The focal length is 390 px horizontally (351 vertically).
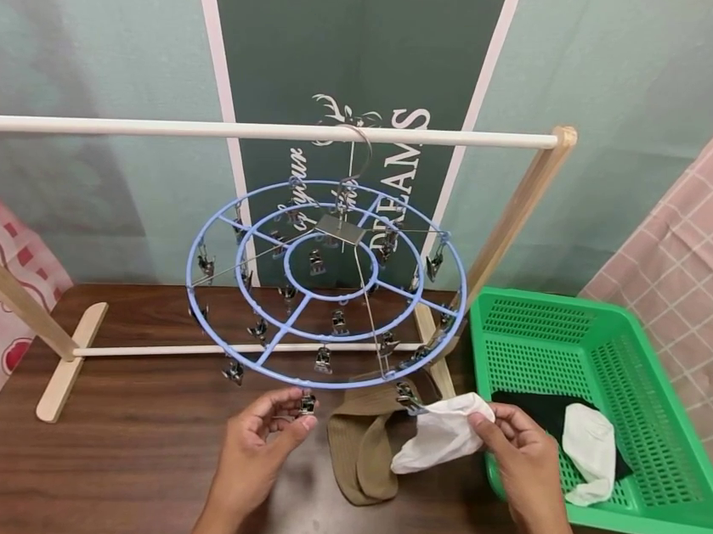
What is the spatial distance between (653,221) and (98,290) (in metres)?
0.973

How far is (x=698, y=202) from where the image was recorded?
23.07 inches

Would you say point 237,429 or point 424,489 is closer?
point 237,429

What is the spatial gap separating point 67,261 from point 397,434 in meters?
0.648

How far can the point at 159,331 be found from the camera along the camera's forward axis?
2.149 feet

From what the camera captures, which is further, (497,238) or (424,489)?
(424,489)

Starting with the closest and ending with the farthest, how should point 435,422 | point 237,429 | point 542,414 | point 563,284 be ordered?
1. point 237,429
2. point 435,422
3. point 542,414
4. point 563,284

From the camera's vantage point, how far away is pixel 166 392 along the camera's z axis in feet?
1.950

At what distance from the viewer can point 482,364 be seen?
0.579 meters

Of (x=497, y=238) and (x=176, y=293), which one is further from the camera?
(x=176, y=293)

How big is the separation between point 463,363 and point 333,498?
306 mm

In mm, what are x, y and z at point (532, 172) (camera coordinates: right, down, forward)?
(168, -101, 382)

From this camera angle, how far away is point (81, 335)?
629 mm

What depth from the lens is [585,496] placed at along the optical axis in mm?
507

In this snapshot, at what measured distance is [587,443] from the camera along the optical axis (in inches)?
22.90

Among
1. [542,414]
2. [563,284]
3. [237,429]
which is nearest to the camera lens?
[237,429]

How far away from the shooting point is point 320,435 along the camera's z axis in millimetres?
574

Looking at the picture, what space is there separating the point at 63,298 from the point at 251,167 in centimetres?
53.0

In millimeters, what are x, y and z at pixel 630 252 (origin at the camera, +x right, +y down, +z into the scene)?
(470, -30, 703)

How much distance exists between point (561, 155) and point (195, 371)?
597 millimetres

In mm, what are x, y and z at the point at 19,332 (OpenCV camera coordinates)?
(-546, 118, 609)

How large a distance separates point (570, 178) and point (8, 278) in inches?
31.15

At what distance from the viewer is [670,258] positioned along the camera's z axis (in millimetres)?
633
